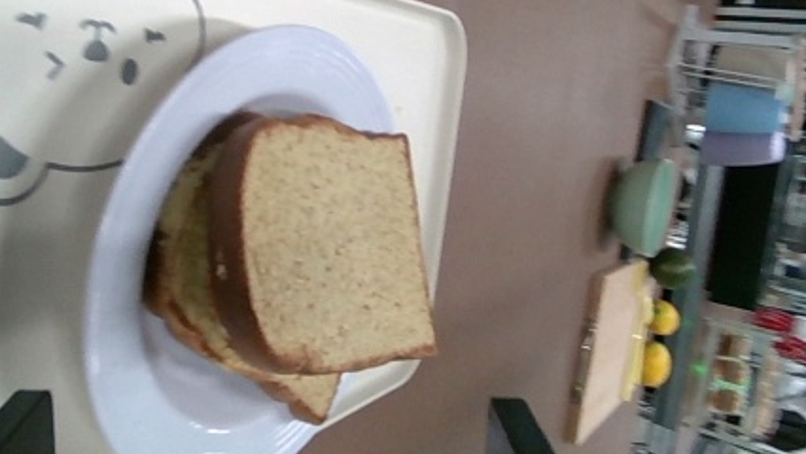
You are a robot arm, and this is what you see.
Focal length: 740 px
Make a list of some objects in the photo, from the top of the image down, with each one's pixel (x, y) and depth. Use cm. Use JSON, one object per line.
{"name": "blue container", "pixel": [735, 108], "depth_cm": 112.7}
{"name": "green bowl", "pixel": [642, 203], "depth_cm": 92.6}
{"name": "brown bread slice", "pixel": [316, 239], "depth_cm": 30.9}
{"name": "green avocado", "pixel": [672, 267], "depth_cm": 113.0}
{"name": "brown bread slice", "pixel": [178, 286], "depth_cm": 30.6}
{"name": "yellow lemon", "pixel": [666, 320], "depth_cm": 123.5}
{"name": "wooden cutting board", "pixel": [613, 337], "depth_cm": 105.1}
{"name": "yellow lemon", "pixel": [657, 360], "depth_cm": 122.8}

